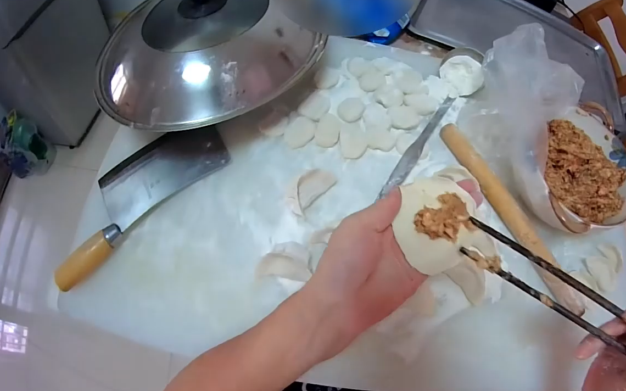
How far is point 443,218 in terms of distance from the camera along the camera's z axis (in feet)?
0.776

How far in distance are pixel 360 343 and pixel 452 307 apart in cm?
10.5

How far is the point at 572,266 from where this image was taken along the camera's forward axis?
325mm

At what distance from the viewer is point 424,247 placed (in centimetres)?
24.7

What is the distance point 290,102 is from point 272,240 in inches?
7.02

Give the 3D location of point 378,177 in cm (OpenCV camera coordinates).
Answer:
(7.3, -2.0, 37.4)

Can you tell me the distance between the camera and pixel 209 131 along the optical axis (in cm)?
40.8

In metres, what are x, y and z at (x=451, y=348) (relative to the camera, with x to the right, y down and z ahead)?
(0.134, 0.154, 0.294)

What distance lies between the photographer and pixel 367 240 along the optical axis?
0.233 m

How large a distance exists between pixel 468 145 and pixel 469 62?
0.510ft

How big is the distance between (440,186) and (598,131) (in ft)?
1.011

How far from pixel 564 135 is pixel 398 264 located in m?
0.315

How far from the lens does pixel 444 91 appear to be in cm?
43.8

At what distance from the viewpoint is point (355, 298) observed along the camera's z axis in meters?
0.222

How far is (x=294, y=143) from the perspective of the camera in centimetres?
39.9

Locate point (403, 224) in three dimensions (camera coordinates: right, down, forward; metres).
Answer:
(0.072, 0.023, 0.262)

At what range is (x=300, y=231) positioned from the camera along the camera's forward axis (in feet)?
1.152

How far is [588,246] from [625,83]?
0.587 m
